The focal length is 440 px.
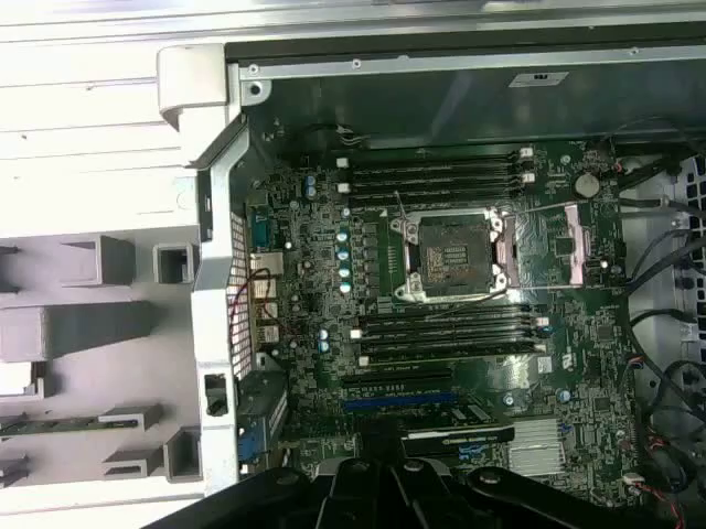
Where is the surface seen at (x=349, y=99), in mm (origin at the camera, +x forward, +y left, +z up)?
(254, 1, 100)

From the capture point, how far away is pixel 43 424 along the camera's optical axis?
35.2 cm

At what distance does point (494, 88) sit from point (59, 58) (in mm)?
369

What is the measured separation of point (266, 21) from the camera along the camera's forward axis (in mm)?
383

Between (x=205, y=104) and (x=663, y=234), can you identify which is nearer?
(x=205, y=104)

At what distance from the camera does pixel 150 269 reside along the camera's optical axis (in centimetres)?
36.8

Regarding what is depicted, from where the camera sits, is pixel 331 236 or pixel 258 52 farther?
pixel 331 236

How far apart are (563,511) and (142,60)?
17.16 inches

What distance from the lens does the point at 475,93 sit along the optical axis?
265 mm

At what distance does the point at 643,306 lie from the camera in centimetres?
37.4

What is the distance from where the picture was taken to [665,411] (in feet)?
1.192

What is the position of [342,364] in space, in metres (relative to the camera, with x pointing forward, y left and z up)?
(0.356, 0.007, -0.076)

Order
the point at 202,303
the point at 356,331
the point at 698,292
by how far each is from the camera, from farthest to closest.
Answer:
the point at 698,292 > the point at 356,331 > the point at 202,303

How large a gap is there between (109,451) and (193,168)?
10.80 inches

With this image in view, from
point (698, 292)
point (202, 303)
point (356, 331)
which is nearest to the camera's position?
point (202, 303)

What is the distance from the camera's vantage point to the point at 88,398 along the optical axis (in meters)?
0.362

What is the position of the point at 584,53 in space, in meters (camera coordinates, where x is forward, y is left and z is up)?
(0.216, -0.116, 0.109)

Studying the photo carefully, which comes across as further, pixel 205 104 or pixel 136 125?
pixel 136 125

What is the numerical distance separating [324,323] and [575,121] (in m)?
0.248

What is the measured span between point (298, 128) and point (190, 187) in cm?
10.8

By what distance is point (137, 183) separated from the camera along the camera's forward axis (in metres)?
0.375

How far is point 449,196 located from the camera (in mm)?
361

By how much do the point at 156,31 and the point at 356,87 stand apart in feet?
0.834
